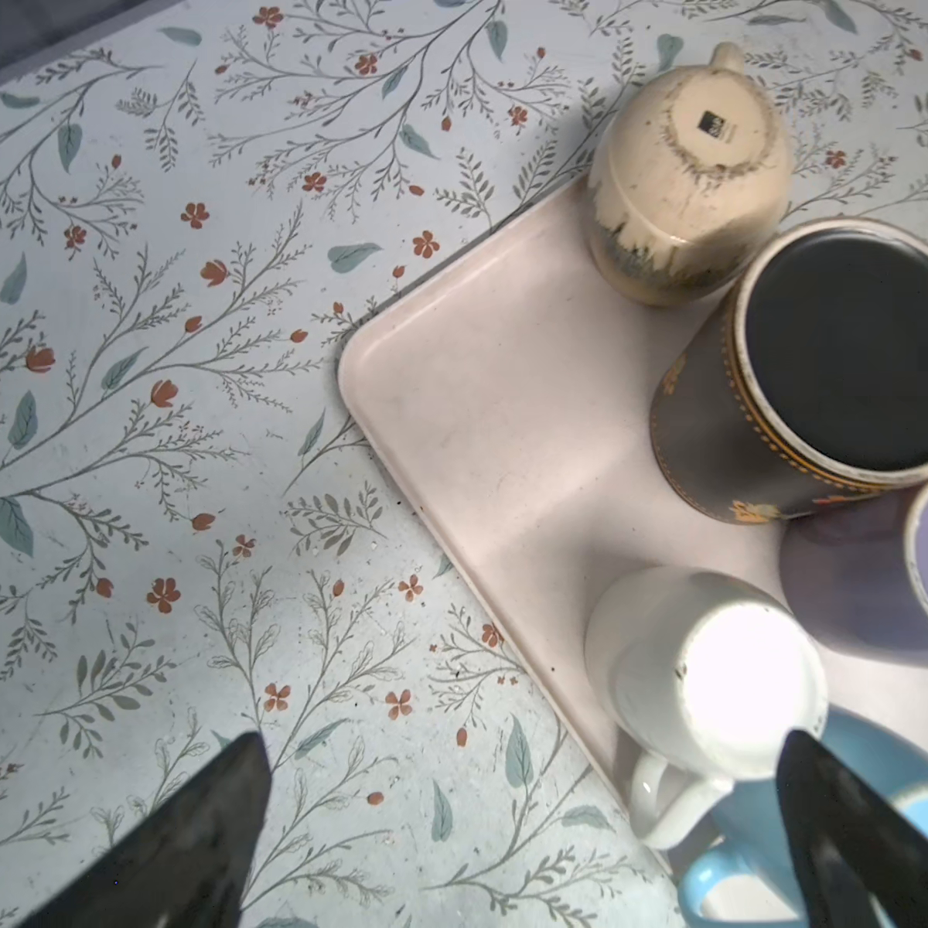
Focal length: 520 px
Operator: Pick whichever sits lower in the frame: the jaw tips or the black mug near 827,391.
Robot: The jaw tips
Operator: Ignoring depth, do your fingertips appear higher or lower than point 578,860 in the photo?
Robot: Higher
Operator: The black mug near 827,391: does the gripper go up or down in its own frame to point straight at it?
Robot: Up
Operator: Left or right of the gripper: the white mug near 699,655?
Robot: Right
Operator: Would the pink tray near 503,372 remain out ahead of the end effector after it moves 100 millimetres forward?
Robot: Yes
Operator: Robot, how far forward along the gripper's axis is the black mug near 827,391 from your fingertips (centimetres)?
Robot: Approximately 12.2 centimetres
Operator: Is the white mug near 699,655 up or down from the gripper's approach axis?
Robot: Down
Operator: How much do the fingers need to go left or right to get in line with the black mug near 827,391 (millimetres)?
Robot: Right by 114 millimetres
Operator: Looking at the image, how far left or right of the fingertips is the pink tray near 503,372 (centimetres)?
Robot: Left by 1.0 centimetres
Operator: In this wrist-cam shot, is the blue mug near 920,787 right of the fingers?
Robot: Yes
